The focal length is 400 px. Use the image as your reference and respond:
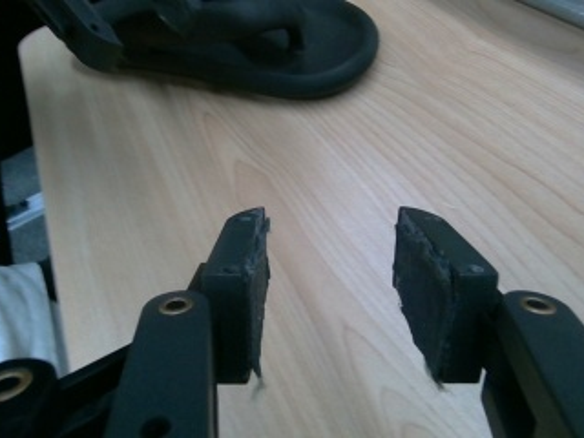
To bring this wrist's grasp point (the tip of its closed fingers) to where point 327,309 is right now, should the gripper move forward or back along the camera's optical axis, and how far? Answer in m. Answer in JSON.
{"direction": "forward", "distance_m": 0.075}

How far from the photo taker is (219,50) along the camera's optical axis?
0.298 m

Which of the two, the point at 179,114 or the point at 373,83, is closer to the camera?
the point at 373,83

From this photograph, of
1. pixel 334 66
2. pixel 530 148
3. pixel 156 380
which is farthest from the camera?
pixel 334 66

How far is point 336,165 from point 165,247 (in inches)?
4.35

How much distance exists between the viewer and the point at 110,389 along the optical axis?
0.066m

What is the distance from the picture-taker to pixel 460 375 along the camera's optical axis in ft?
0.253

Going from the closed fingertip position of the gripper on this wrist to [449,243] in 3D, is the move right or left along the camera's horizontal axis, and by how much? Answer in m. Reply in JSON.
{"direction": "right", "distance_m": 0.022}

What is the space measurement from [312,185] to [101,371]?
0.177 meters

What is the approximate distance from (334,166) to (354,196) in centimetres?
2.5

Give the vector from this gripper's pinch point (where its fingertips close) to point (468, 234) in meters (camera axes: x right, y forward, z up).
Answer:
(0.076, 0.082, -0.001)

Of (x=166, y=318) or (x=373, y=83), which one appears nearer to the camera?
(x=166, y=318)

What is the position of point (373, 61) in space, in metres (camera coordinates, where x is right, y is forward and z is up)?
(0.056, 0.271, 0.109)

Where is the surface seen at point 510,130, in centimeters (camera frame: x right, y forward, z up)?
(12.6, 22.5, 5.1)

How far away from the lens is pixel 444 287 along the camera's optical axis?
75 mm

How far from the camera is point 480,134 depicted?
227 mm

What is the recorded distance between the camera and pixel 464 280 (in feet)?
0.233

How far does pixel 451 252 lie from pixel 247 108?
0.755 feet

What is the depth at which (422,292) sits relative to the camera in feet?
0.282

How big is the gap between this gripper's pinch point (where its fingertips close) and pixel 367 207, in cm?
10.8

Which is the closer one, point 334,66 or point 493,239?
point 493,239

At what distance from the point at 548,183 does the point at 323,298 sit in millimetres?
130

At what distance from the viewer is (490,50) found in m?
0.266

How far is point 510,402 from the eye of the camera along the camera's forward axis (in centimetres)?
6.4

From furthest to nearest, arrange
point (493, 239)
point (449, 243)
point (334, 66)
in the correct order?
point (334, 66) > point (493, 239) > point (449, 243)

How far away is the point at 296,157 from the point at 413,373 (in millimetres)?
139

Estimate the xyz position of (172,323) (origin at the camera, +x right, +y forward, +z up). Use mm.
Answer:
(-20, 66, -17)
